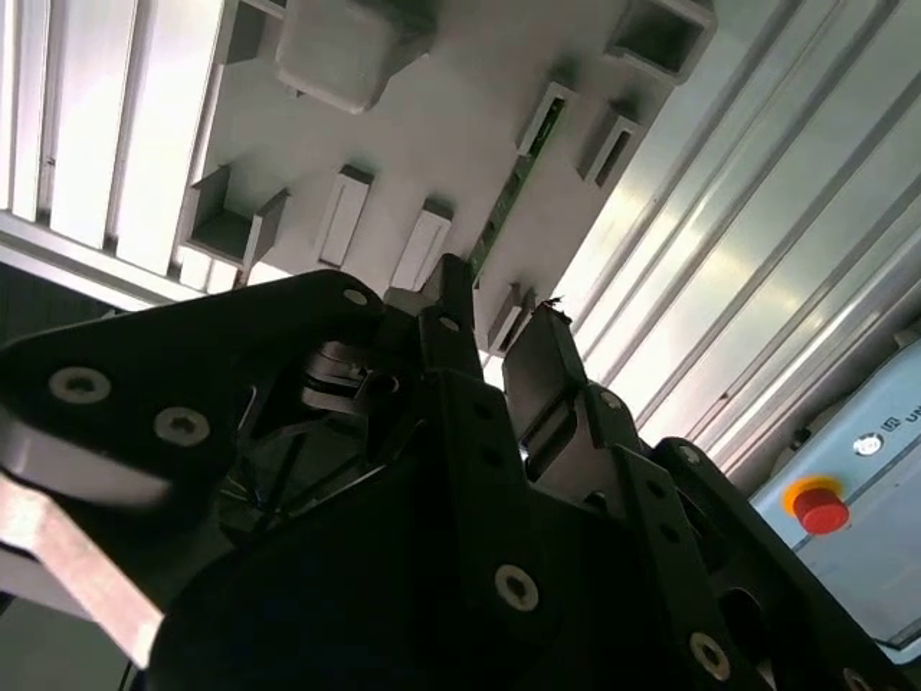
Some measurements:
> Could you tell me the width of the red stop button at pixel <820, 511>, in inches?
Measured across, the red stop button at pixel <820, 511> comes to 1.2 inches.
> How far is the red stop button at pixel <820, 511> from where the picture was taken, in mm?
The red stop button at pixel <820, 511> sits 348 millimetres from the camera.
